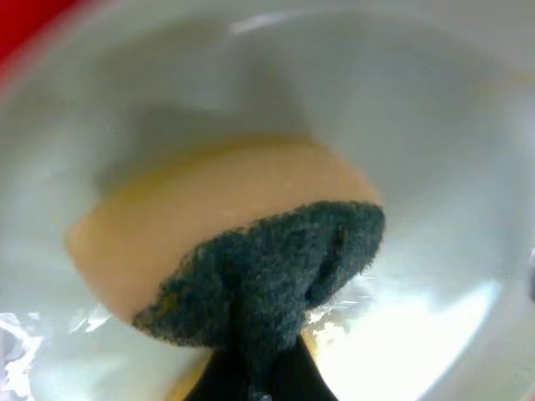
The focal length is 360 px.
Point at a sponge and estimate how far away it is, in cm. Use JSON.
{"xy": [226, 243], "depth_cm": 7.5}
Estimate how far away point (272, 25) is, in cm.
7.2
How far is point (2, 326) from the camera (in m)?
0.079
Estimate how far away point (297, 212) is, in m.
0.079
